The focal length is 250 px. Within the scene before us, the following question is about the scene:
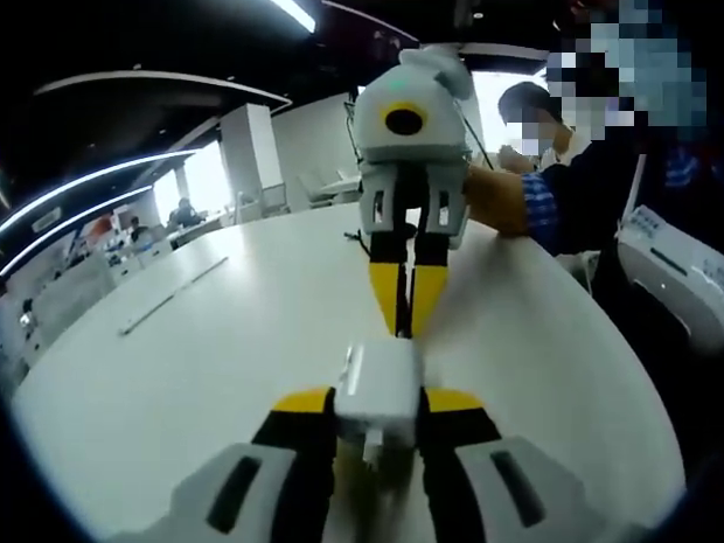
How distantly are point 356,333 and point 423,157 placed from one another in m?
0.142

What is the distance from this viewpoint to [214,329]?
0.740 feet

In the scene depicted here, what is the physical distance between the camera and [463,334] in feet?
0.525

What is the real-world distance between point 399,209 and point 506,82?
5.022 meters

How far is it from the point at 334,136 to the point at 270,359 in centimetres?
507.4

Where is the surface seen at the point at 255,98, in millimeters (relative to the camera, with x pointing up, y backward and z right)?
(3188, -3421, -2012)

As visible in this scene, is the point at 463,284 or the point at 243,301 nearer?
the point at 463,284

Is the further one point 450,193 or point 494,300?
point 494,300

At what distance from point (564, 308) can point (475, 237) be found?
0.194 metres

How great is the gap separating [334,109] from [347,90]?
18.92 inches

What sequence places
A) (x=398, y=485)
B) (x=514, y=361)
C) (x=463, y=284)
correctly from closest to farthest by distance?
1. (x=398, y=485)
2. (x=514, y=361)
3. (x=463, y=284)

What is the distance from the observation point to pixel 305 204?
4.877 m

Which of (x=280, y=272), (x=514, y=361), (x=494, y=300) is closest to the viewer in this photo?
(x=514, y=361)

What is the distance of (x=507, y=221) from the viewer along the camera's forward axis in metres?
0.295

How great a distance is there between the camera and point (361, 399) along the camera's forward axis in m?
0.085

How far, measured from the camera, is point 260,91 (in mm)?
3118

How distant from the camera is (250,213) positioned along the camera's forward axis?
10.971 feet

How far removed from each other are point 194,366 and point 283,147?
5.542 meters

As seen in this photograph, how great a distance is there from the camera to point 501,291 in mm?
196

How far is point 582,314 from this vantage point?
0.136 m

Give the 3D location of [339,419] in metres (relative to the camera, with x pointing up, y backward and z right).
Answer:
(-0.057, -0.083, -0.009)

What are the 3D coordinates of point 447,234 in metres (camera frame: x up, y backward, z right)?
(0.025, -0.154, 0.056)

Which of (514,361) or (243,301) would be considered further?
(243,301)
